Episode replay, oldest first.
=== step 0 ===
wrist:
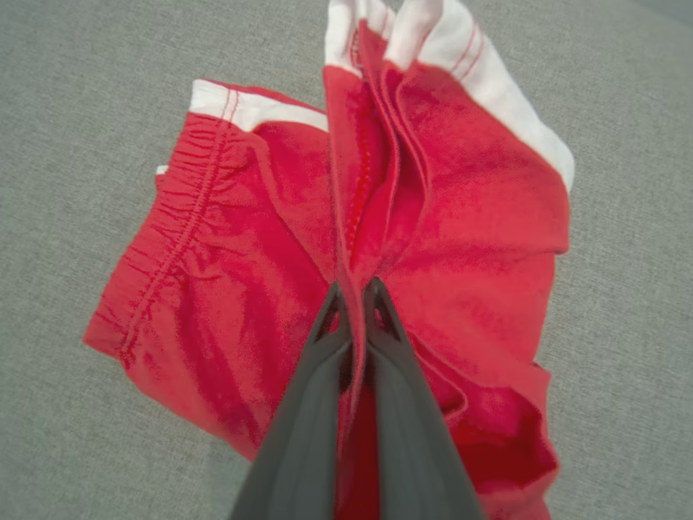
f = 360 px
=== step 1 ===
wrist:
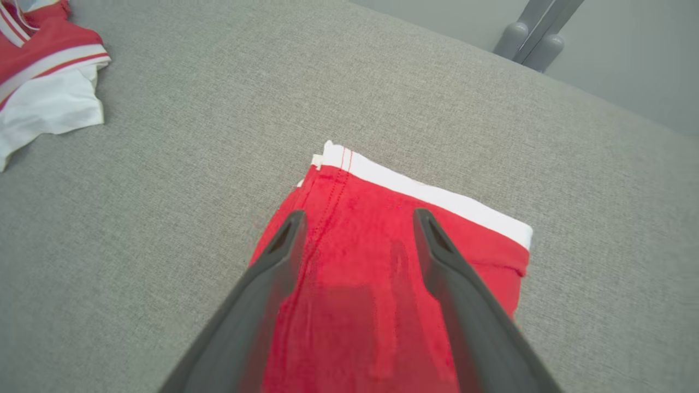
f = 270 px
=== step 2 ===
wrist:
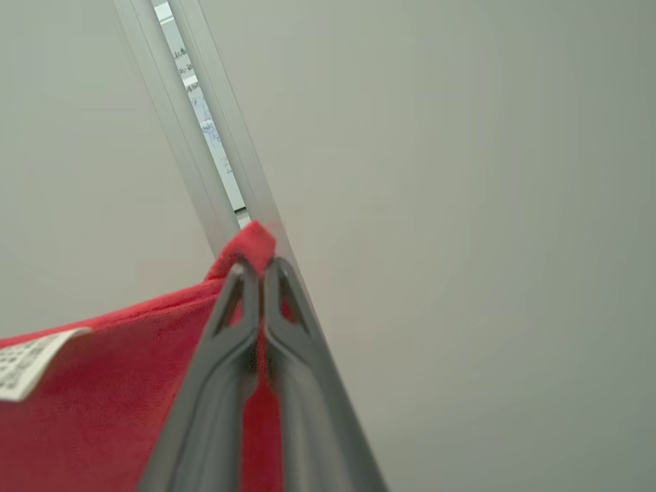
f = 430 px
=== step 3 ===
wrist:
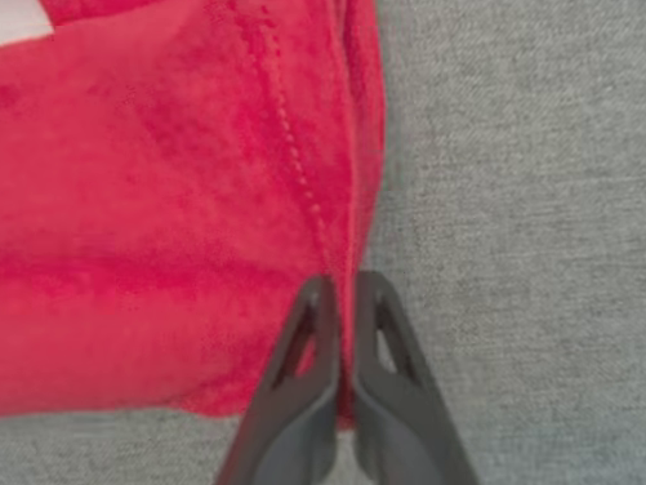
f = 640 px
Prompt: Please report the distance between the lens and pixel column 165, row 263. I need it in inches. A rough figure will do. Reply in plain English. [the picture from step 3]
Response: Somewhere near 5 inches.

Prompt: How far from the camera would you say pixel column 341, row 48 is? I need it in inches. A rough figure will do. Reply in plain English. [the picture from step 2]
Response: I'd estimate 18 inches.

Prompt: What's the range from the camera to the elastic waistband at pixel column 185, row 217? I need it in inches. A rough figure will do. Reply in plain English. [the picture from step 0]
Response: It's 6 inches away.

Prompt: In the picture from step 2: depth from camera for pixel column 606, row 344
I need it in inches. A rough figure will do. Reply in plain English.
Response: Depth: 20 inches.

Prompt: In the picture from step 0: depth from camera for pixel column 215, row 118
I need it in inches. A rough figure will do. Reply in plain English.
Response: About 6 inches.

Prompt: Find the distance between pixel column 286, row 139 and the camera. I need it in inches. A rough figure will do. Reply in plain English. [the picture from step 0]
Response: Pixel column 286, row 139 sits about 6 inches away.

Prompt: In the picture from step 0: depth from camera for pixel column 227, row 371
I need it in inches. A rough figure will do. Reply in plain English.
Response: That's 5 inches.

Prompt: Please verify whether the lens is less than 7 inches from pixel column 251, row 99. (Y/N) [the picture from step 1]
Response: N

